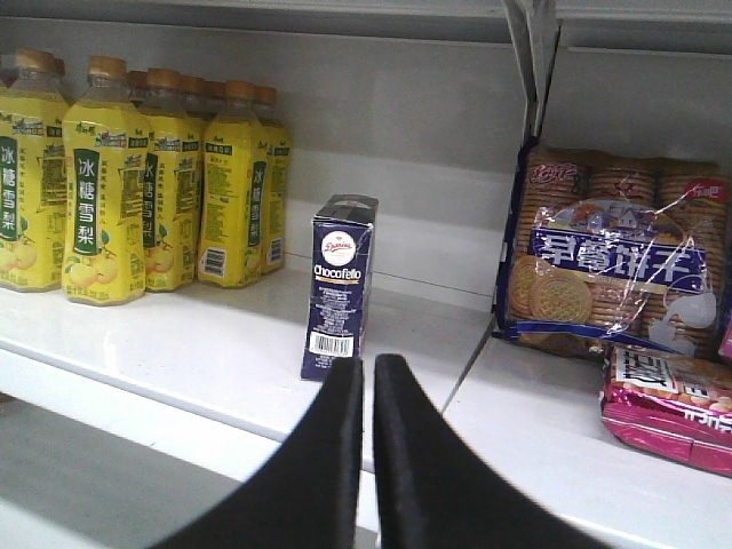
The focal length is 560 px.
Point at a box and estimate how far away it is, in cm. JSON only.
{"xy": [344, 223], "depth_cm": 38.3}
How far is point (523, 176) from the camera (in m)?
0.55
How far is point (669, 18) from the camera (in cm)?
38.4
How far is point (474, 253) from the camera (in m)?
0.63
